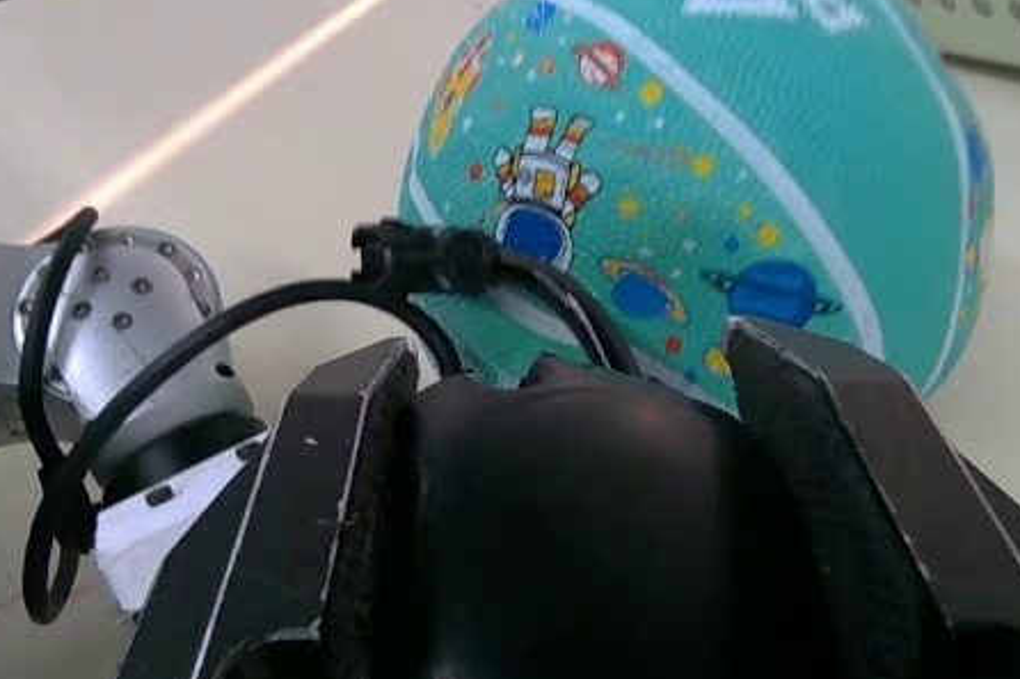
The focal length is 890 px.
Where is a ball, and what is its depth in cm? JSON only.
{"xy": [698, 117], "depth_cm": 20.5}
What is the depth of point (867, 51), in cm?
21.5
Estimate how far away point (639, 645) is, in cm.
6.5
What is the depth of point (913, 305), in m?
0.22
